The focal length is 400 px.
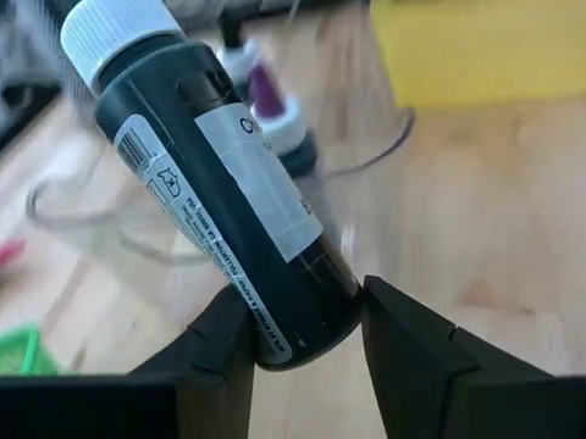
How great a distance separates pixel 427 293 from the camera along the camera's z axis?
0.701ft

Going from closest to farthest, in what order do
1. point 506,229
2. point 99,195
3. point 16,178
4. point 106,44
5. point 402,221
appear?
1. point 106,44
2. point 506,229
3. point 402,221
4. point 99,195
5. point 16,178

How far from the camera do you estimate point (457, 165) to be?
27.2cm

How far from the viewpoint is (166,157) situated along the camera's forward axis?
0.082 m

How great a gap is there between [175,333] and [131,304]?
4.4 cm

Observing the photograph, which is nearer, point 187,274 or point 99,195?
point 187,274

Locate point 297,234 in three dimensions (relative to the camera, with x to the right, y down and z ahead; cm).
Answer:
(0.1, 0.3, 8.7)

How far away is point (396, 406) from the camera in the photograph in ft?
0.270

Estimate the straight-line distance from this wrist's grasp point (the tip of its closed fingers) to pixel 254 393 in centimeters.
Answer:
11.4

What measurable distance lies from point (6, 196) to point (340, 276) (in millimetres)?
418

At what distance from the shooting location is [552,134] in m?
0.271

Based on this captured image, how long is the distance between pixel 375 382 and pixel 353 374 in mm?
107

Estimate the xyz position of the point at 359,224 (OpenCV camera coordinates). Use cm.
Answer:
(4.2, 0.4, 25.6)

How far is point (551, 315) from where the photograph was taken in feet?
0.629

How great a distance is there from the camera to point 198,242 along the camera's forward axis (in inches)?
3.45

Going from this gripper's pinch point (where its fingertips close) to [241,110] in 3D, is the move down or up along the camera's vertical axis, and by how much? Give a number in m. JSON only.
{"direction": "up", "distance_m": 0.045}

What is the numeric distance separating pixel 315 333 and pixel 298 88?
34.1 centimetres

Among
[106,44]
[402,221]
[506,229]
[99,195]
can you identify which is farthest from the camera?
[99,195]

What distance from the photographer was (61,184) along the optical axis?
0.374 m

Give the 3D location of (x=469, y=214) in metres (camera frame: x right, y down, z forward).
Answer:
(0.106, -0.003, 0.242)

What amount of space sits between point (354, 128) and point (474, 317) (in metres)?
0.180

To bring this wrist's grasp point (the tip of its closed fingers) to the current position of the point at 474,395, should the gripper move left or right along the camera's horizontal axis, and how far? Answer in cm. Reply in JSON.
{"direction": "right", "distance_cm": 2.1}

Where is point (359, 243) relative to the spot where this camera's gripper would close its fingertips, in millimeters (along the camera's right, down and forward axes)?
(35, -5, 137)

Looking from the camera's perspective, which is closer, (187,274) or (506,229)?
(506,229)

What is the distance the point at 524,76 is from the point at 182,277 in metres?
0.271

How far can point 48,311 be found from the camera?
0.267m

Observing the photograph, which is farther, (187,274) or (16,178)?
(16,178)
